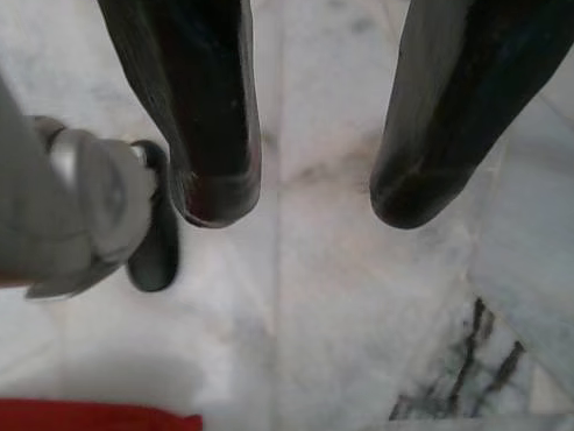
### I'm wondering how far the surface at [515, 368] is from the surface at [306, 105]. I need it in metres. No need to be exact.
0.46 m

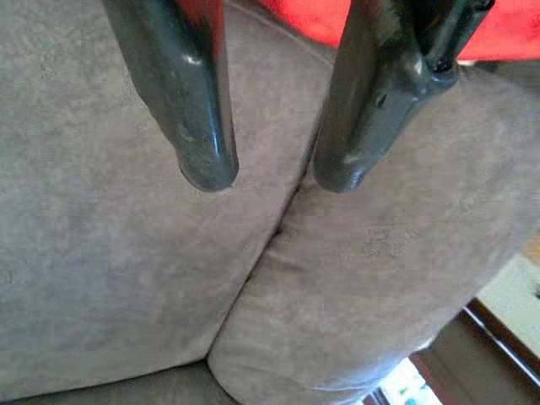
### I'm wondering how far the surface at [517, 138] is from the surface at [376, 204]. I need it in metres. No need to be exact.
0.13 m

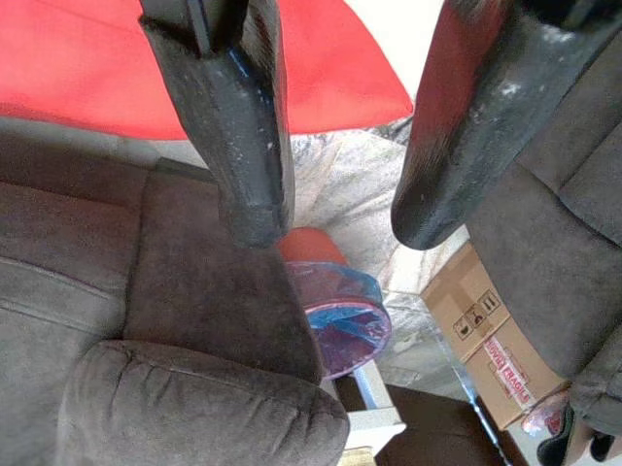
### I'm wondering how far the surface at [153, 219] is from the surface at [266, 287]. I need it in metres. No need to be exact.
0.18 m

